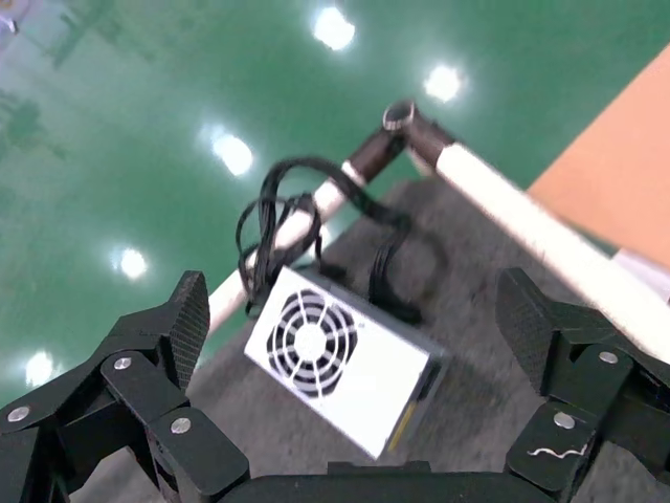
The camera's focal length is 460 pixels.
> Point (276,465) is how far from the camera?
A) 41cm B) 332cm C) 83cm D) 166cm
A
> Less than 80cm between the lens and point (335,280)?
A) No B) Yes
B
> At what distance from the camera does point (472,334) appear?
A) 13cm B) 22cm C) 38cm
C
> Could you estimate how far point (494,279) is from the camera?
A) 39cm B) 19cm
A
> Is the distance from the camera to point (631,234) smaller than the distance from the camera to point (639,96)?
A) Yes B) No
A
> Estimate, in the real 3D scene, the distance from point (276,465) to point (472,334).
A) 43cm B) 21cm
B
> What's the distance to point (429,445) from the camera position?
A) 63cm B) 36cm
B
